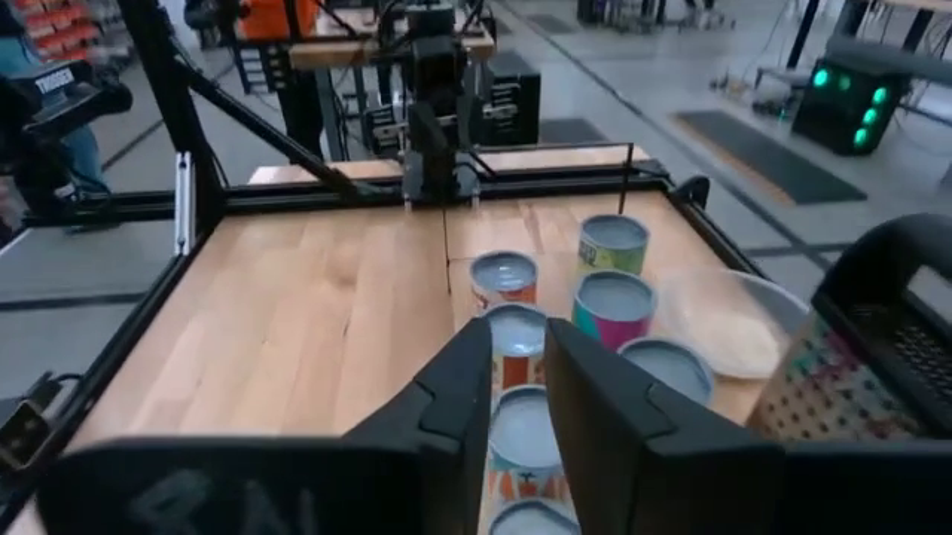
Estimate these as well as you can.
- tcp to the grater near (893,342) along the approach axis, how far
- About 12.7 cm, forward only.
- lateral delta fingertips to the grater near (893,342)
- Roughly 21.4 cm to the right for the grater near (893,342).
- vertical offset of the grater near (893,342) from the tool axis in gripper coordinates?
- For the arm to point straight at the grater near (893,342), its up/down shift in the gripper's frame is 7.1 cm down.
